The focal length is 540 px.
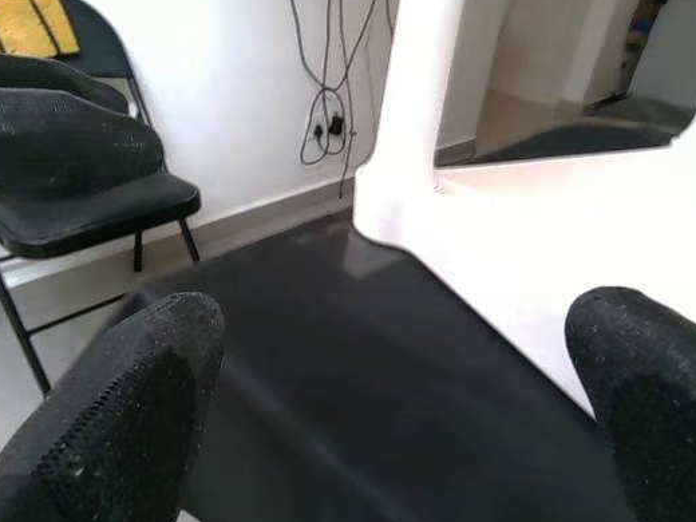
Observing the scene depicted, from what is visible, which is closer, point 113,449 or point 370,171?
point 113,449

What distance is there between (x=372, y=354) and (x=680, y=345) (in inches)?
7.68

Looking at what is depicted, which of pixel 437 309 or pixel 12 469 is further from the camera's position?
pixel 437 309

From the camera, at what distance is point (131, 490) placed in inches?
2.59

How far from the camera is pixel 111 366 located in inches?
2.75

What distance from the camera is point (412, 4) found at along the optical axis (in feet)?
0.933

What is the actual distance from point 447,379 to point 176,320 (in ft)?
0.623

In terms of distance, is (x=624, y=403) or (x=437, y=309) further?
(x=437, y=309)

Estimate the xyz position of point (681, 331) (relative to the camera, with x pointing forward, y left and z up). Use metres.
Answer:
(0.078, -0.049, -0.010)

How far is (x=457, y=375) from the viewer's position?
10.07 inches

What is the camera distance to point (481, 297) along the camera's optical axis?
11.41 inches

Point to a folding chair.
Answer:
(68, 202)

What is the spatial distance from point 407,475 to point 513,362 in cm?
9.0

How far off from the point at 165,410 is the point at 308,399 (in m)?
0.169

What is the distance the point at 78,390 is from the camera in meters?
0.066

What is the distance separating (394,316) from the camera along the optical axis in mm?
290

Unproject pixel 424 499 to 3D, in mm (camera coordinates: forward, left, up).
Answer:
(199, -29, -89)

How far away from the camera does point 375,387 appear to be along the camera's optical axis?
0.804ft
